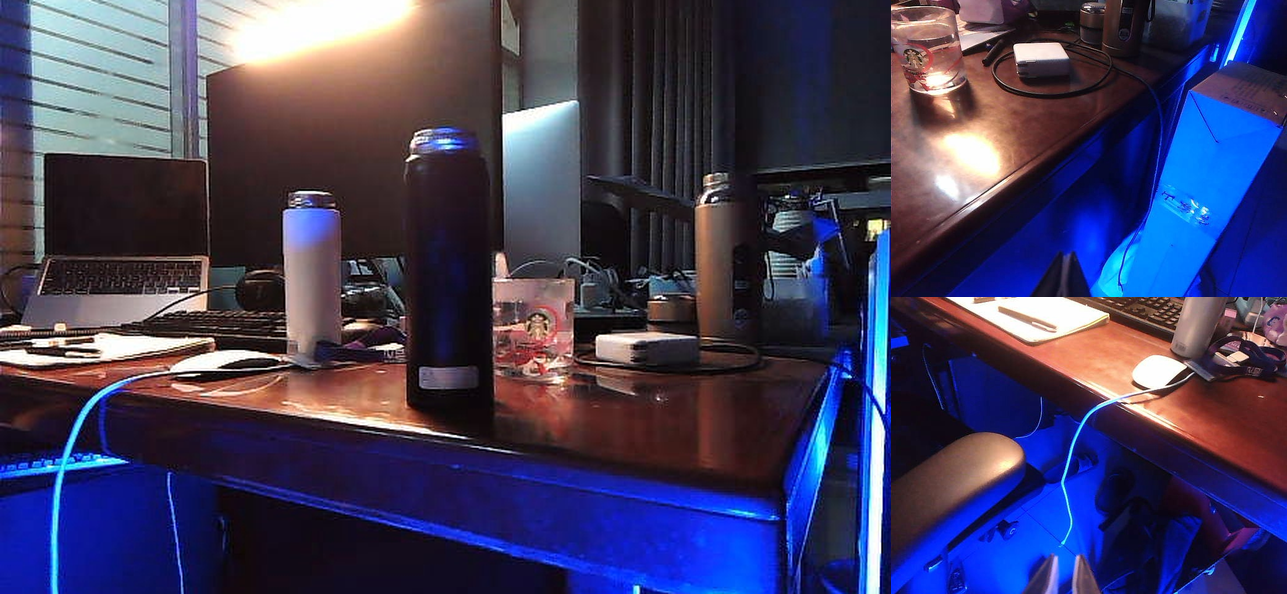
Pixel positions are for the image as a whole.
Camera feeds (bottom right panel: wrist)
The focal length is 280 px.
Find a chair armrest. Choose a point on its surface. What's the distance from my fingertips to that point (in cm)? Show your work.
Where the fingertips would meet: pixel (1066, 558), depth ≈ 9.5 cm
Chair armrest: pixel (952, 483), depth ≈ 30.4 cm
Forward = object depth - fingertip depth = 30.4 - 9.5 = 20.9 cm
Right of the fingertips ≈ -14.4 cm
Down from the fingertips ≈ 0.2 cm
Total distance = √(forward² + right² + down²) = √(20.9² + (-14.4)² + 0.2²) = 25.4 cm
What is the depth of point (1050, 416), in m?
1.459
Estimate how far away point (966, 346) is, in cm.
52.9
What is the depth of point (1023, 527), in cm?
108.1
